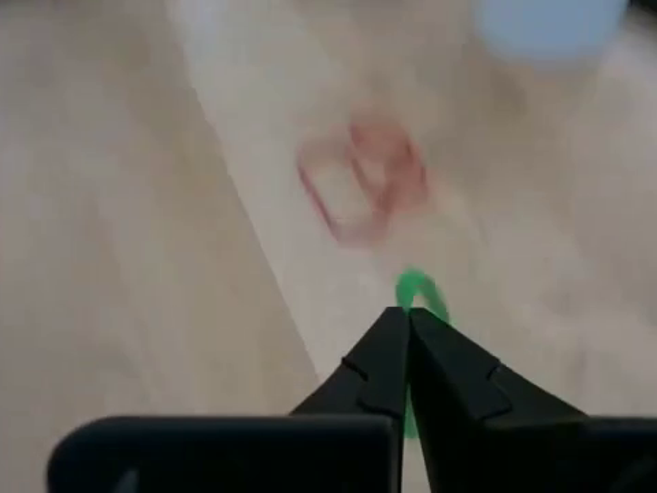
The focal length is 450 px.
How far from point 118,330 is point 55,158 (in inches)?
5.24

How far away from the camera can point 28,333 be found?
0.718 ft

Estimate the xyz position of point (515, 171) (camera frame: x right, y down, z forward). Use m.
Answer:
(0.098, -0.039, 0.226)

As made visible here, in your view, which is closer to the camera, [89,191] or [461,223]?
[461,223]

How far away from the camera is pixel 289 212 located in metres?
0.233

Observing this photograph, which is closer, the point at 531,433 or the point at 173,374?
the point at 531,433

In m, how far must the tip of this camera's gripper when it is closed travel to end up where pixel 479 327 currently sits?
0.093

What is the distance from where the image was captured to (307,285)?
0.688ft

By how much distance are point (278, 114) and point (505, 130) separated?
13.4 centimetres

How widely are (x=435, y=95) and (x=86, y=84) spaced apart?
0.774ft

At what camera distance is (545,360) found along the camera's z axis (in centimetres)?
17.5

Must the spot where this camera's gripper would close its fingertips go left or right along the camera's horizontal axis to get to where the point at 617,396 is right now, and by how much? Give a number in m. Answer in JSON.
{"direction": "right", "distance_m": 0.095}

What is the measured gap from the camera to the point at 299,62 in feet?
0.971

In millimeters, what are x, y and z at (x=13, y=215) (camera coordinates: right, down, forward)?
(-176, -17, 260)

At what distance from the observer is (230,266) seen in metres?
0.221

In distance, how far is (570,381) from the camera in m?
0.170

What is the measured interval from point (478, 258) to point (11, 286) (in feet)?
0.764

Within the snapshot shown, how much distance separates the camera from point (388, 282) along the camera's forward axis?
204 mm

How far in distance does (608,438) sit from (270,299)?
18.3cm

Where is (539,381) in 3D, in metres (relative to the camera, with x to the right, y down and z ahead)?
(0.085, 0.054, 0.172)

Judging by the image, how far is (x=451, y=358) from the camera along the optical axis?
0.248 feet

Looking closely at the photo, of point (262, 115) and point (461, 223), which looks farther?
point (262, 115)

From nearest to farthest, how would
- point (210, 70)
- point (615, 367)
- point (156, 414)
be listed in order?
1. point (615, 367)
2. point (156, 414)
3. point (210, 70)

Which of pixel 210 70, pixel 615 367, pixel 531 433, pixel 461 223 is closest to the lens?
pixel 531 433

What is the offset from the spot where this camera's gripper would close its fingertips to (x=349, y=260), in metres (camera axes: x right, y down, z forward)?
(-0.008, -0.012, 0.105)

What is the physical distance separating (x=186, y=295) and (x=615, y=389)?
7.50 inches

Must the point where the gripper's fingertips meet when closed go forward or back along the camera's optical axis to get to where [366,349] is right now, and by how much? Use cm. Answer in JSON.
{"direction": "back", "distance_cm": 2.8}
